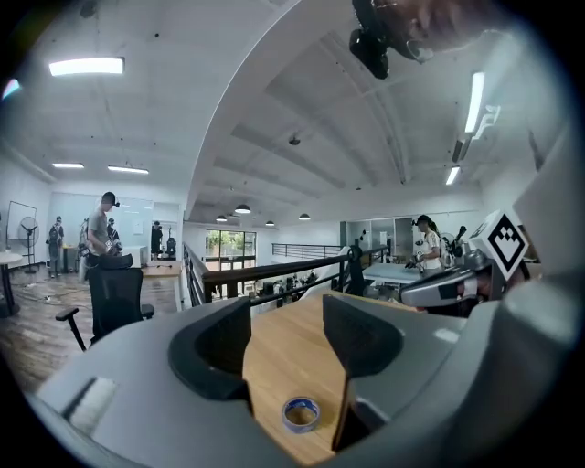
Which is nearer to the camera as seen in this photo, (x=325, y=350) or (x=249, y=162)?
(x=325, y=350)

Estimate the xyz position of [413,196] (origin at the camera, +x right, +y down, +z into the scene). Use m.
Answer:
(4.979, -1.467, 4.368)

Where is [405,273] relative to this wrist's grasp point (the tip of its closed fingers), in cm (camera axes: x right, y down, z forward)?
(162.1, 53.2, 146.2)

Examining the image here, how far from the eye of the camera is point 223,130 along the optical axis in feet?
3.380

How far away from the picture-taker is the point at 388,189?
502.4 centimetres

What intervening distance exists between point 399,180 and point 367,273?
474.2 centimetres

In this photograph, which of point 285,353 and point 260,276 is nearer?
point 285,353

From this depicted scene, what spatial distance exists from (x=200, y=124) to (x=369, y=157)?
4535 mm

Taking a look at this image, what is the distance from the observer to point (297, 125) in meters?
2.622

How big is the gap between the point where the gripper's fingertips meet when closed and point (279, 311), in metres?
0.838

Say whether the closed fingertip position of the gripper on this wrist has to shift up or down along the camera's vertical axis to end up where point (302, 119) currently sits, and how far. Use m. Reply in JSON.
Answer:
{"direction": "up", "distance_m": 2.395}

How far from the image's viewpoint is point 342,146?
10.339 ft

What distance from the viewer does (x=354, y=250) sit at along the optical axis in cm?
143.3

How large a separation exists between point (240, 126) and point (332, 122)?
2.029 metres

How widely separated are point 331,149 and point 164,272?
441.2 centimetres

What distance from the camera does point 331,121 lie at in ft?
7.810

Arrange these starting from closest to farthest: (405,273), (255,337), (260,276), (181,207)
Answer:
(255,337)
(260,276)
(405,273)
(181,207)

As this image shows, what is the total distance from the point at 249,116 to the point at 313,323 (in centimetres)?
351.1

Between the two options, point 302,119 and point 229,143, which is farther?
point 229,143

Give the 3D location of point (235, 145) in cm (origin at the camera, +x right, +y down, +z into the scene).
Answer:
(-146.1, -233.0, 321.2)

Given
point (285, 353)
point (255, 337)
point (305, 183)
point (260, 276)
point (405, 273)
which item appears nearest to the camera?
point (285, 353)

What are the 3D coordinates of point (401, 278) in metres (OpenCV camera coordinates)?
(1.400, 0.577, 1.406)

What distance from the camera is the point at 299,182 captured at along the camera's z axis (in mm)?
5544

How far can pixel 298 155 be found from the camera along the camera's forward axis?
3808 mm

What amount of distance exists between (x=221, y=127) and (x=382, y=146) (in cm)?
381.5

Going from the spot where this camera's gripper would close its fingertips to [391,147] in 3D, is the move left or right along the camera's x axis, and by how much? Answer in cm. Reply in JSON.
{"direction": "right", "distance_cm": 244.3}

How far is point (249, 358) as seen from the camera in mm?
403
